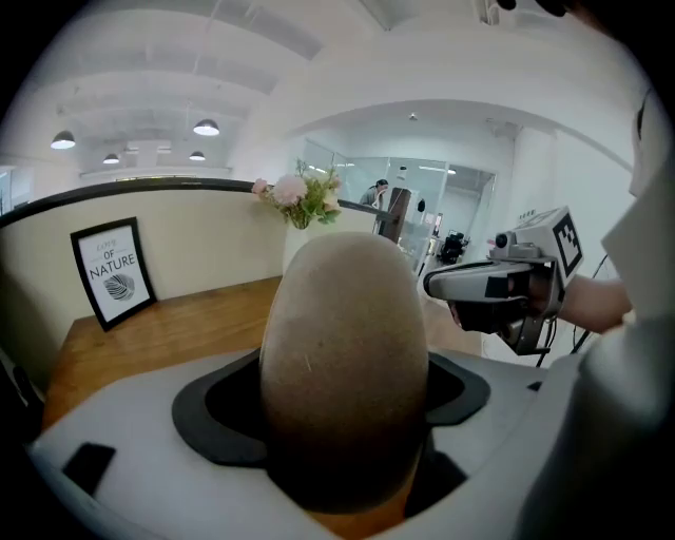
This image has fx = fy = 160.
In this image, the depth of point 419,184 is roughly 9 ft.
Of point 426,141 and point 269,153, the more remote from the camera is point 269,153.
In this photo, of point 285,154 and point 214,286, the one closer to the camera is point 214,286.
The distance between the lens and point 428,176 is 9 ft.
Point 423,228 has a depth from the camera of 10 ft.
